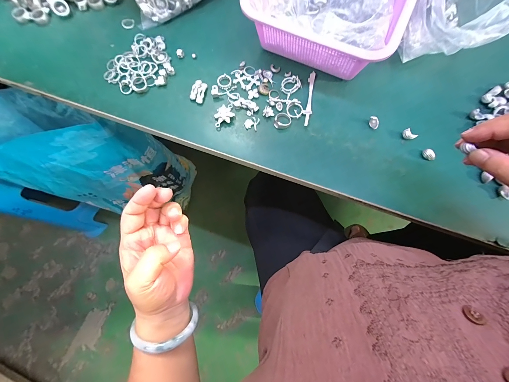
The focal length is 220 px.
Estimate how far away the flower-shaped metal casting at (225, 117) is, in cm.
33.7
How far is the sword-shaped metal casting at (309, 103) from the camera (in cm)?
34.3
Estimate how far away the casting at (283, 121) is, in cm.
33.4
